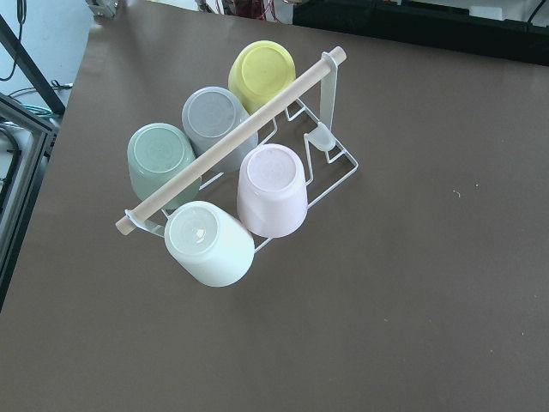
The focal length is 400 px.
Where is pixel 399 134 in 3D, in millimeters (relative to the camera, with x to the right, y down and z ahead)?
(160, -95, 513)

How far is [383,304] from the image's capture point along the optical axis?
18.69 inches

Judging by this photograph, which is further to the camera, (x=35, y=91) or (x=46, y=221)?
(x=35, y=91)

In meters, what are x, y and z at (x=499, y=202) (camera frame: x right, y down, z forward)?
(0.275, -0.006, 0.487)

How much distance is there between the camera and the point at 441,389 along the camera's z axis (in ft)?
1.485

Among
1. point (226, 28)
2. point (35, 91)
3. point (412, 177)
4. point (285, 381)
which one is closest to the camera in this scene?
point (285, 381)

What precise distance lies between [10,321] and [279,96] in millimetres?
440

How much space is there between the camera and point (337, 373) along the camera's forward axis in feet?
1.521

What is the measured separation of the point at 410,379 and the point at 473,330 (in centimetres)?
9.4

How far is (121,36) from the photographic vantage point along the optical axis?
0.564 meters

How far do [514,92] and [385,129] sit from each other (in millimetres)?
172

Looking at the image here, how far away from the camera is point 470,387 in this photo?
1.480ft

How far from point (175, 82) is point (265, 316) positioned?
333 millimetres

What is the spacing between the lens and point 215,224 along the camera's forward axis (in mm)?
343

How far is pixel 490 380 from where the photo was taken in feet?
1.479

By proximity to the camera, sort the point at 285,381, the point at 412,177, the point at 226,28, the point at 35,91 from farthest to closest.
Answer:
the point at 35,91
the point at 226,28
the point at 412,177
the point at 285,381

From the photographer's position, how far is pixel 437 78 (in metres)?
0.524

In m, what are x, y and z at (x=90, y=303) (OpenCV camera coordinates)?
(-0.230, 0.119, 0.498)

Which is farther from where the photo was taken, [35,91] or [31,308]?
[35,91]

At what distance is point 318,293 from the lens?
1.583ft

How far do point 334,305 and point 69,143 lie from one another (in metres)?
0.408

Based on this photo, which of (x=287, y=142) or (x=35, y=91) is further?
(x=35, y=91)

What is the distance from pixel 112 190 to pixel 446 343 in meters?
0.453
